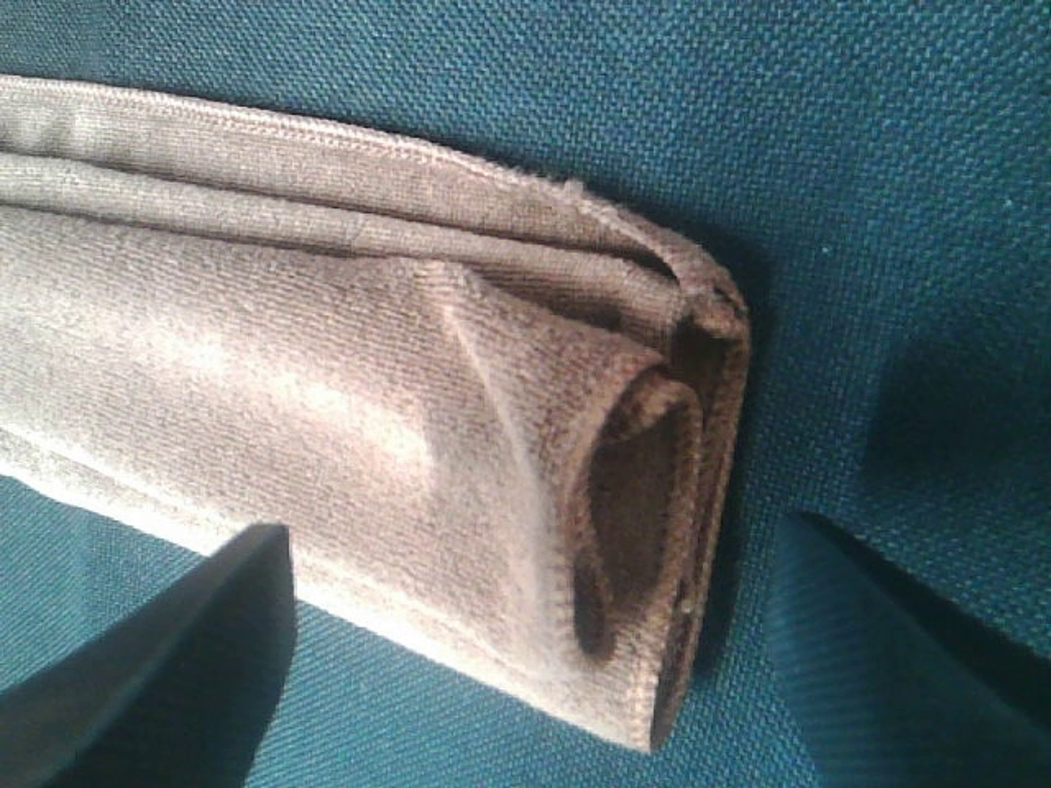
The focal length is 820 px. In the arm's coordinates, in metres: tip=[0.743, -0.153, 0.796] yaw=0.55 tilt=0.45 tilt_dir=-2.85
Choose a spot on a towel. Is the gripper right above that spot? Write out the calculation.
Towel: pixel (411, 352)
Where the gripper would land: (545, 558)
Error right in the picture ≈ -0.029 m
Error up in the picture ≈ 0.027 m
Picture right, in the arm's axes = (cos(yaw), sin(yaw)) = (cos(0.55), sin(0.55)) = (0.853, 0.523)
Picture up, in the arm's axes = (-sin(yaw), cos(yaw)) = (-0.523, 0.853)
Move = error right * picture right + error up * picture up = -0.029 * (0.853, 0.523) + 0.027 * (-0.523, 0.853) = (-0.039, 0.008) m
New position = tip + move = (0.743, -0.153) + (-0.039, 0.008) = (0.704, -0.145) m
Length of the move = sqrt((-0.039)^2 + 0.008^2) = 0.040 m
Lined up (within 0.02 m)? 0.040 >= 0.02, so no
